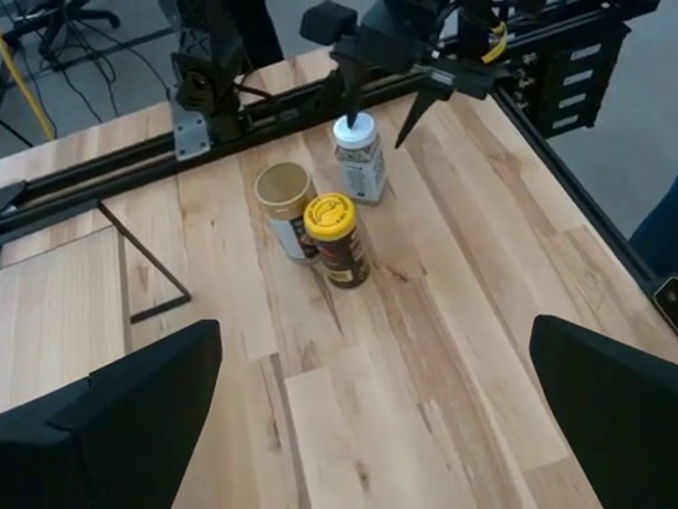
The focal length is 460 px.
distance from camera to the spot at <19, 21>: 2495 mm
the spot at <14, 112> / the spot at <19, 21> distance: 636 mm
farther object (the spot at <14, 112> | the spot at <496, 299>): The spot at <14, 112>
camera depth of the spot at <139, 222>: 629 mm
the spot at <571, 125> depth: 792 mm
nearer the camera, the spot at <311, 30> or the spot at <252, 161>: The spot at <311, 30>
